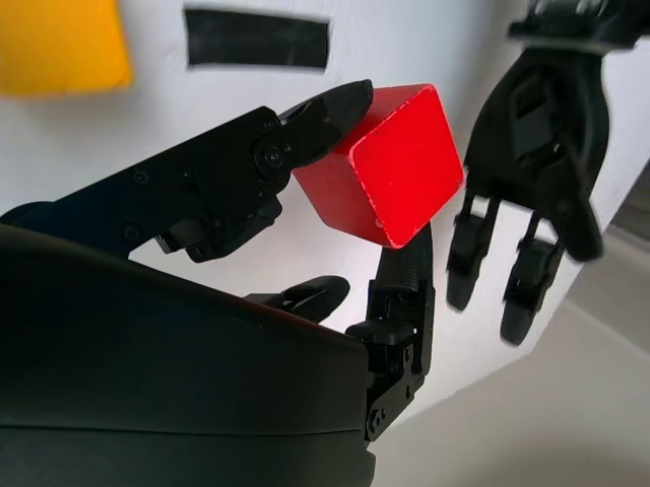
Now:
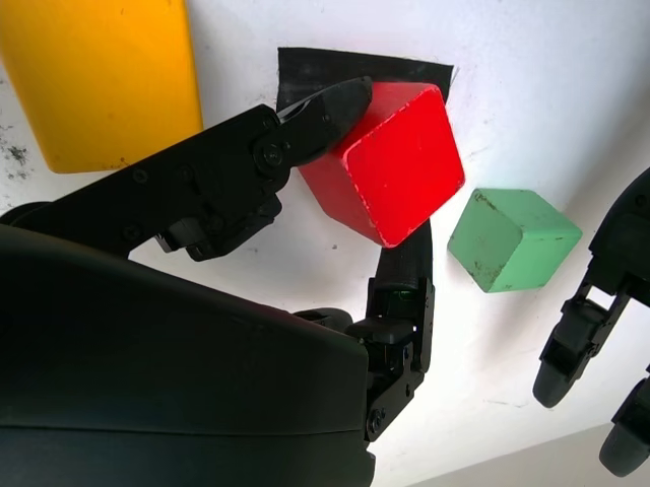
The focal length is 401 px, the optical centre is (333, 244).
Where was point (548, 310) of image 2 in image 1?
hidden
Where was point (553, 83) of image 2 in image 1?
[411, 33]
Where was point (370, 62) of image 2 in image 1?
[260, 16]
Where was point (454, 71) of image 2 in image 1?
[331, 23]
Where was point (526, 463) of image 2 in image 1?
[468, 402]
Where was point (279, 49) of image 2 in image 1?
[183, 5]
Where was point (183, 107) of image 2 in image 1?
[111, 36]
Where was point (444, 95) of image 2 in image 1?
[326, 44]
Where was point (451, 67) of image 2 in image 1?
[328, 20]
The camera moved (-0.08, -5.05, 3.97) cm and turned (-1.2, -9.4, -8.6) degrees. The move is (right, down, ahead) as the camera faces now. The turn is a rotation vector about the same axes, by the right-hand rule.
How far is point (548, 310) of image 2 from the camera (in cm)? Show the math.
In image 1: hidden, so can't triangulate
Depth by eye ≈ 39.5 cm
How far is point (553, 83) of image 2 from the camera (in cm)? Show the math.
In image 1: (411, 33)
Lens distortion: small
With the camera's turn undone = (411, 33) rotated by (1.2, 9.4, 8.6) degrees = (517, 30)
Shift in y = 30 − 83 = -53 px
Pixels from centre = 30 − 244 = -214 px
Depth = (focal length × move down − pixels from centre × move ahead) ÷ shift = (401 × (-5.05) − (-214) × 3.97) ÷ (-53) = (-2025.05 − (-849.58)) ÷ (-53) = -1175.47 ÷ (-53) = 22.2 cm
